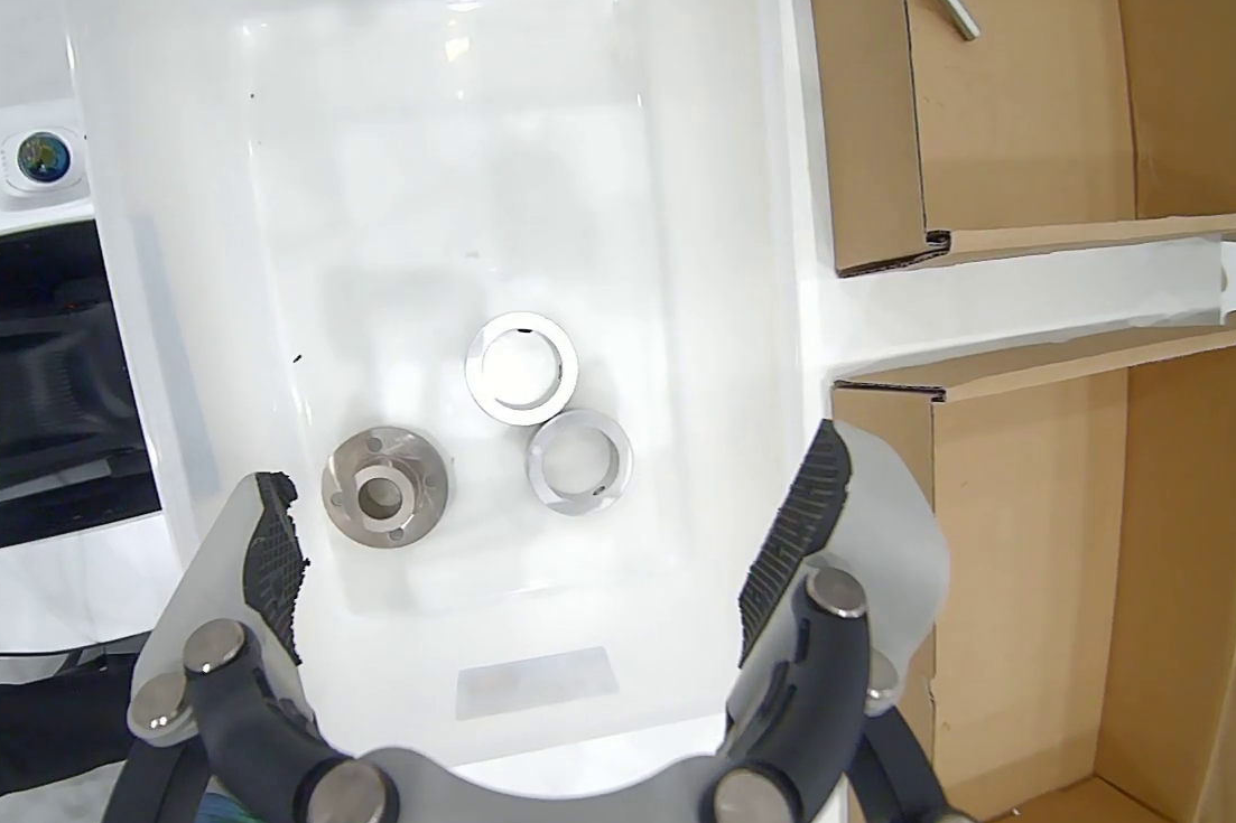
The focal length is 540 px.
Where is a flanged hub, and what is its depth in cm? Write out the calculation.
Position in the image: (426, 483)
Edges: (322, 487), (449, 487)
Apparent size = 449 - 322 = 127 px
True size ≈ 5.6 cm
Distance = focal length × true size / apparent size = 540 × 5.6 / 127 = 23.8 cm
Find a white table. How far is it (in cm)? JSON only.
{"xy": [1025, 304], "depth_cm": 27.8}
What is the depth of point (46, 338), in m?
0.565
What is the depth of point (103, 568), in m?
0.574
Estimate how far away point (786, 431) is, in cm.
27.3
